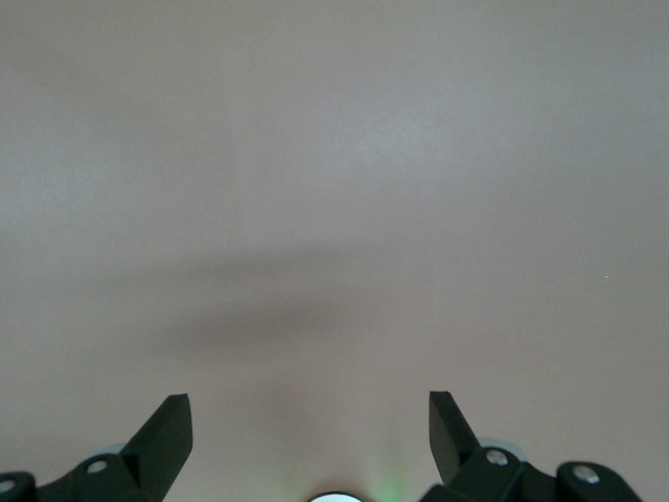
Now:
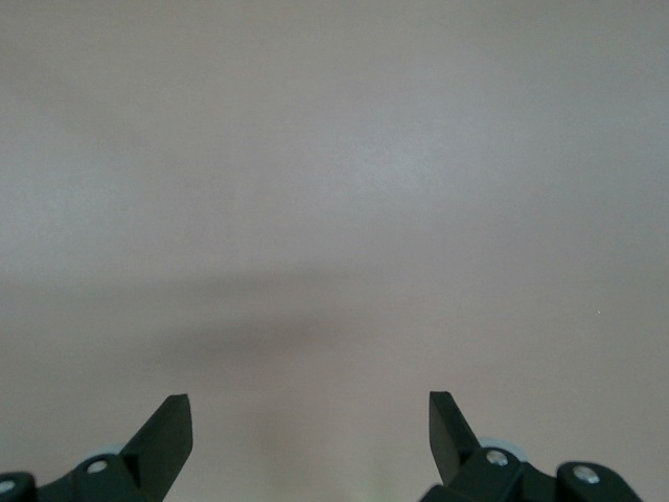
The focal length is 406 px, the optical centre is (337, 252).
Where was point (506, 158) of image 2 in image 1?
[514, 122]
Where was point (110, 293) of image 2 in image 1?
[117, 268]
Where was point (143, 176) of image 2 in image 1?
[145, 149]
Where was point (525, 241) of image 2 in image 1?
[533, 207]
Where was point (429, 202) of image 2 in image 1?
[435, 169]
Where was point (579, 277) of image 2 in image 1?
[587, 243]
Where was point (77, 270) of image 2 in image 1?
[83, 246]
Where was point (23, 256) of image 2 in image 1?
[28, 234]
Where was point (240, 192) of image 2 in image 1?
[244, 164]
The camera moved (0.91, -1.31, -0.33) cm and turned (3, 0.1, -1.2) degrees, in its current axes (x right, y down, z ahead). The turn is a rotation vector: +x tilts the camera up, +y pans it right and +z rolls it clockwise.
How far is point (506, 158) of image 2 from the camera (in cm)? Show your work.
Match in image 1: (514, 122)
Lens distortion: small
Without the rotation = (514, 122) rotated by (-3, -0.1, 1.2) degrees = (513, 149)
Disparity in y = 149 - 158 = -9 px, too small to triangulate
Estimated depth ~ 62.3 cm
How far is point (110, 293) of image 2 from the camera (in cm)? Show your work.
Match in image 1: (117, 268)
Lens distortion: small
Without the rotation = (117, 268) rotated by (-3, -0.1, 1.2) degrees = (115, 285)
Disparity in y = 285 - 293 = -8 px, too small to triangulate
Estimated depth ~ 66.1 cm
